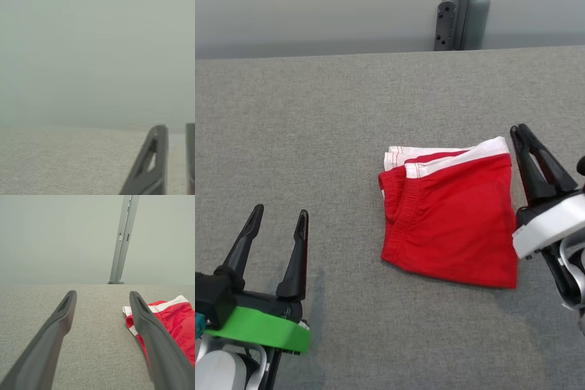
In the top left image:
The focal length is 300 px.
Operator: What distance is there between the point at column 15, row 90 and the point at column 69, row 192, in millimetres?
Robot: 700
Operator: Which is further into the scene, the point at column 169, row 28 or the point at column 151, row 121?
Robot: point at column 151, row 121
Operator: How much more distant from the viewpoint is the point at column 84, row 152 than the point at column 69, row 192, in millimetres?
Robot: 73
Operator: For this image, determine the depth of the point at column 15, row 90. (in millimetres)
Robot: 994
Operator: The point at column 171, row 25 or the point at column 102, row 186, farther from camera?
Robot: point at column 171, row 25
